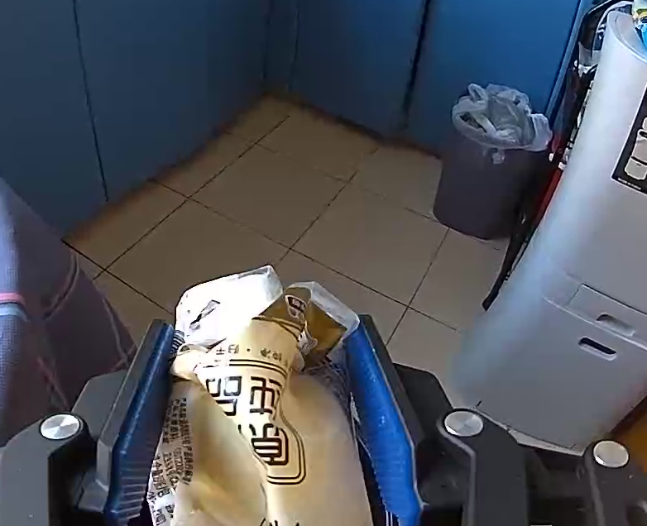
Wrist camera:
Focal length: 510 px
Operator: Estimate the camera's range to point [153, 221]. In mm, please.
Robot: 1152
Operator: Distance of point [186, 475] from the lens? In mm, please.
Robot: 89
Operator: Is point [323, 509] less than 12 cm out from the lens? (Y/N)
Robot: Y
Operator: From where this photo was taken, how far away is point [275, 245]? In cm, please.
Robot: 115.8
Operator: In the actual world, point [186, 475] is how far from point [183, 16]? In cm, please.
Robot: 114.0
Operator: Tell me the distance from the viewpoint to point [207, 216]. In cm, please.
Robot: 119.3
